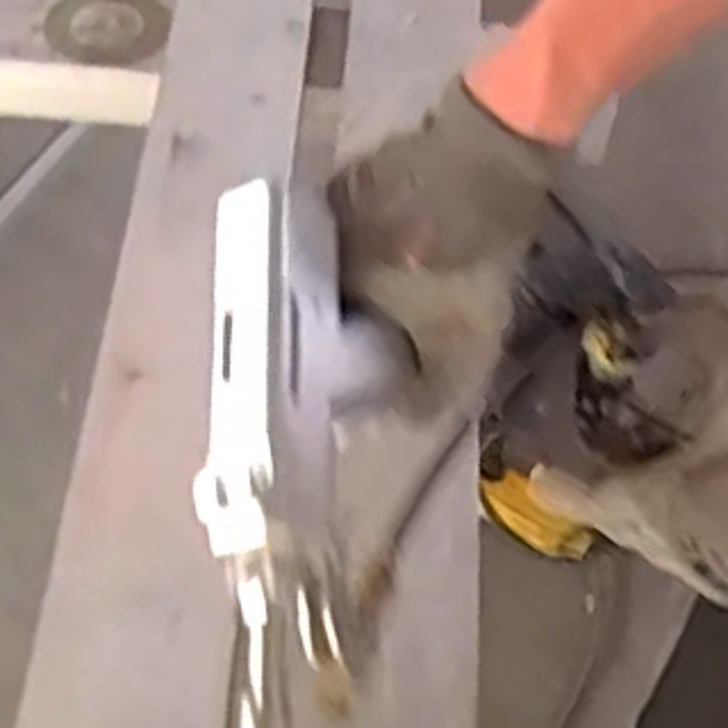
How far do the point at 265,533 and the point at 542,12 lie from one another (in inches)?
8.98

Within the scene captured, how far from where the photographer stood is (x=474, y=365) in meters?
0.50

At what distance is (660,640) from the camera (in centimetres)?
129.2

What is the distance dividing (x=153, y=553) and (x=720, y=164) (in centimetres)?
110.0

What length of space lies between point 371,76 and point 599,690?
645 mm

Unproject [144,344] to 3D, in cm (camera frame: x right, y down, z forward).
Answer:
(-16.1, -1.4, 95.0)

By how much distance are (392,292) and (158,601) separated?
422 millimetres

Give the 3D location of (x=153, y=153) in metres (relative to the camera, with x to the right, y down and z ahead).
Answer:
(-0.172, -0.172, 1.059)

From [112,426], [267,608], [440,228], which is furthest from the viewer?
[112,426]

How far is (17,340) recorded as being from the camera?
157.0 centimetres

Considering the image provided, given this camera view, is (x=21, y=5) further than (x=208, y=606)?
Yes

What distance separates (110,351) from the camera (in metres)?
0.94

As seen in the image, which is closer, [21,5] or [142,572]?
[142,572]

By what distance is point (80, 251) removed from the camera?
5.368ft

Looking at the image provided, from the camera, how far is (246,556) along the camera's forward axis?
42.6 centimetres

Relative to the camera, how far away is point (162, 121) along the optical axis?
107.7 cm

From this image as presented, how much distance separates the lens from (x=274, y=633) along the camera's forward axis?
0.42 m

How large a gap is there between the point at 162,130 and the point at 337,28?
0.689ft

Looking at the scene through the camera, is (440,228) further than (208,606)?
No

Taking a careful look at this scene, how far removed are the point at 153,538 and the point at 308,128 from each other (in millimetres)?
416

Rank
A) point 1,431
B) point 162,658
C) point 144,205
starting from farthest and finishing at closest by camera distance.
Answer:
point 1,431 → point 144,205 → point 162,658

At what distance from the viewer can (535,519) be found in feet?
4.62

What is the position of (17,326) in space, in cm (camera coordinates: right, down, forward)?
(-42.0, -4.5, 157.3)
